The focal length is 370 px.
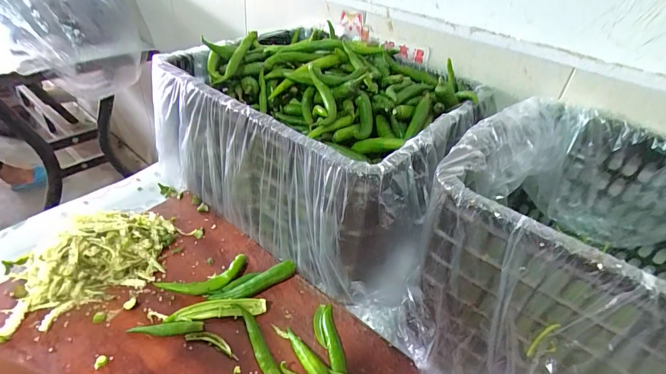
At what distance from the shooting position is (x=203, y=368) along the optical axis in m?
0.47

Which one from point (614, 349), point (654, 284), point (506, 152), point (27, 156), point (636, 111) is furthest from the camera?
point (27, 156)

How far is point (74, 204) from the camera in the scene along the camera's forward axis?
66.4 centimetres

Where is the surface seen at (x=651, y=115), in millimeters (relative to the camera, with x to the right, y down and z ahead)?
(437, -98, 504)

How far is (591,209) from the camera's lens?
575 mm

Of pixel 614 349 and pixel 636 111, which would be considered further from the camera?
pixel 636 111

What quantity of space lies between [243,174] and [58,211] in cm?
34.6

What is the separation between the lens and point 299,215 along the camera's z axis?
0.54m

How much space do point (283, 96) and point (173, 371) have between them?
0.43 metres

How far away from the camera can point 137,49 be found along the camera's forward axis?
3.948 ft

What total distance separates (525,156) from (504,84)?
7.92 inches

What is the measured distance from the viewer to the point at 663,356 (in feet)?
0.98

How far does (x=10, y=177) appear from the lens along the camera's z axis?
1.61 meters

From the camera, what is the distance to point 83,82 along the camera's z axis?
3.471 ft

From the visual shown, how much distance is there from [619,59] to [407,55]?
0.33 metres

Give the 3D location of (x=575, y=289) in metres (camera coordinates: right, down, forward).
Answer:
(0.222, 0.094, 0.336)

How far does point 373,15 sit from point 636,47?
17.43 inches

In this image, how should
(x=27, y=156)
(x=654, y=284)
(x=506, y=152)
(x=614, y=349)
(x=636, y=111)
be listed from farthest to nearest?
(x=27, y=156) → (x=636, y=111) → (x=506, y=152) → (x=614, y=349) → (x=654, y=284)

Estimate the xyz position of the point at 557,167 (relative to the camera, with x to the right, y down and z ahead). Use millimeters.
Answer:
(329, -29, 538)

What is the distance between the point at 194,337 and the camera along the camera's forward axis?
19.74 inches

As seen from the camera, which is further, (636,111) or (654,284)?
(636,111)

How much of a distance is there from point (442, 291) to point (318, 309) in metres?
0.20

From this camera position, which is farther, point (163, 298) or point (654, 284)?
point (163, 298)
